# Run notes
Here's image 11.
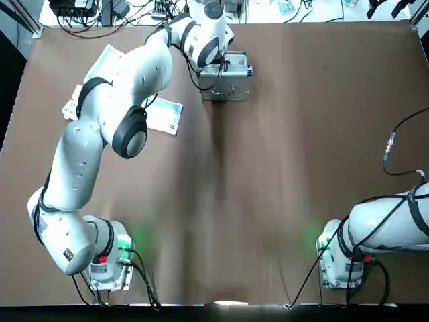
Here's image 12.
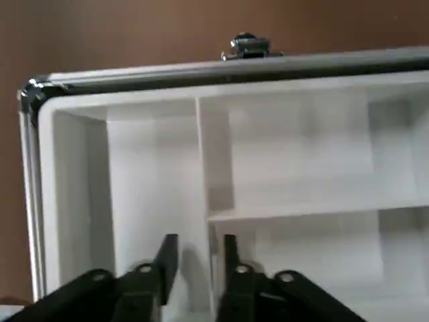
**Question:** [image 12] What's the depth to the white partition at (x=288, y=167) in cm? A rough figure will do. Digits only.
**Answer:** 16

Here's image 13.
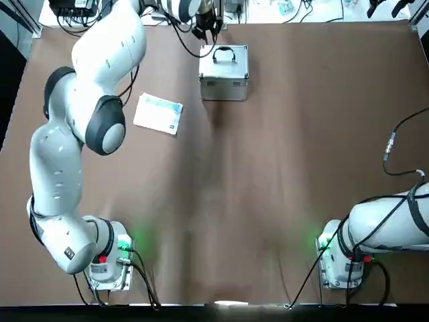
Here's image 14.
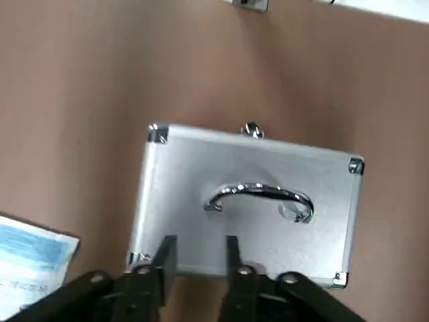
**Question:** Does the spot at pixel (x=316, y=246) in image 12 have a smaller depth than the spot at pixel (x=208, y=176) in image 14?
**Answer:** yes

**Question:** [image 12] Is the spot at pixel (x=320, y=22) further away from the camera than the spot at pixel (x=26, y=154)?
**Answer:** yes

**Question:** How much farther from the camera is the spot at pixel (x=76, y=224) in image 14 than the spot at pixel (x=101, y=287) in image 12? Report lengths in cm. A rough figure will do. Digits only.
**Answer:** 30

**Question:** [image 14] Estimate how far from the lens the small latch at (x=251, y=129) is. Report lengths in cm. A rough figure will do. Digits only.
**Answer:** 34

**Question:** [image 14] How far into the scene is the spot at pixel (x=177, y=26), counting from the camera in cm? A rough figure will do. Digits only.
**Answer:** 42

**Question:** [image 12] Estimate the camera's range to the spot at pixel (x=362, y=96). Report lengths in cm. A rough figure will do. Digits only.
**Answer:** 15

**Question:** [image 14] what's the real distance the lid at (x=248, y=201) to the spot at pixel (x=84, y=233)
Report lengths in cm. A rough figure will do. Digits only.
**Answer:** 28

